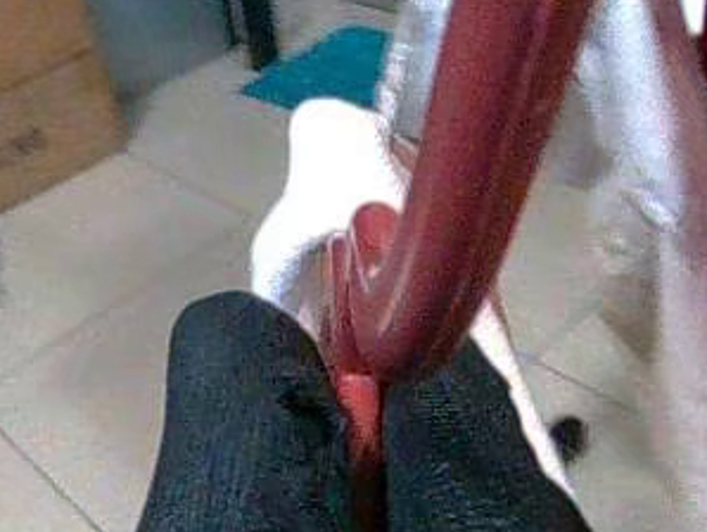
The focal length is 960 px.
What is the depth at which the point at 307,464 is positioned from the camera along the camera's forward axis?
0.218 feet

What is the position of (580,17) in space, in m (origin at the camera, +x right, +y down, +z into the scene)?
(0.013, -0.015, 0.059)

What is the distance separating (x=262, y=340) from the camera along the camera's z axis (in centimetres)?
7.8

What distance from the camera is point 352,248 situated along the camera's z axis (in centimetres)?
9.9

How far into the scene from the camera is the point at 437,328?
2.70 inches

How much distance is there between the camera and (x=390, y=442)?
0.072m

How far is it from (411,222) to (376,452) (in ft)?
0.065

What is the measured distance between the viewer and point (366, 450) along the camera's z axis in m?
0.074

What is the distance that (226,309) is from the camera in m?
0.083

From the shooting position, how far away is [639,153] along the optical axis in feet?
1.558

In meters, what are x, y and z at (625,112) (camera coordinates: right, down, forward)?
(0.128, -0.073, 0.472)

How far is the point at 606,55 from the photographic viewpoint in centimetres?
47.3

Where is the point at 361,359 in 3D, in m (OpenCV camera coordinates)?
(0.000, 0.007, 0.077)
